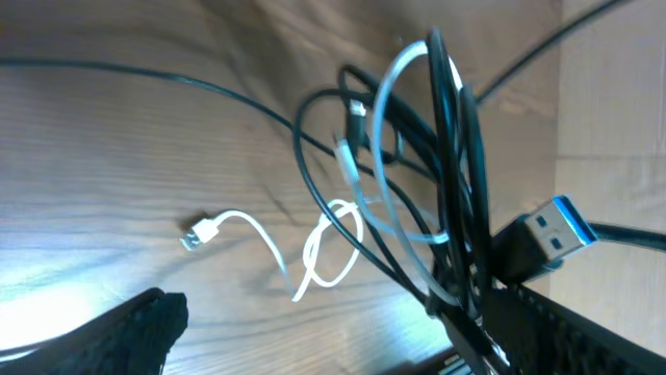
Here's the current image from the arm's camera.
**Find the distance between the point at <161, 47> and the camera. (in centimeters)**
24.7 centimeters

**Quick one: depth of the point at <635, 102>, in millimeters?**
632 millimeters

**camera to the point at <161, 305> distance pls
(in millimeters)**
89 millimeters

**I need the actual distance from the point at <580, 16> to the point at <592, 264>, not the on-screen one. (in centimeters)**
51.8 centimeters

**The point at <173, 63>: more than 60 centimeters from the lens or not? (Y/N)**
N

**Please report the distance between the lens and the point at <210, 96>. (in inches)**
10.7 inches

